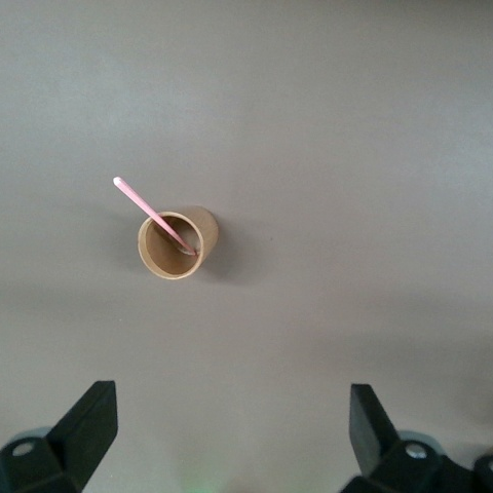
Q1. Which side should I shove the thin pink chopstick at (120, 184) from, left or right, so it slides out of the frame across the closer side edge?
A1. right

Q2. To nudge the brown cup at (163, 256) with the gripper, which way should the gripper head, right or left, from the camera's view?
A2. left

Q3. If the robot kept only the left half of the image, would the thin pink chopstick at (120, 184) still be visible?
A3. yes

